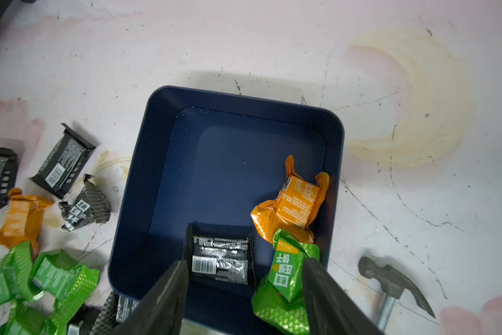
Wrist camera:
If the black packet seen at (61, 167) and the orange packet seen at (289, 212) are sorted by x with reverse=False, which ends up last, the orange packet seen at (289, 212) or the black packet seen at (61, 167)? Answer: the orange packet
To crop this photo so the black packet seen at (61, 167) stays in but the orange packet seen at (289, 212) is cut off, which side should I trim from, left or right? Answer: right
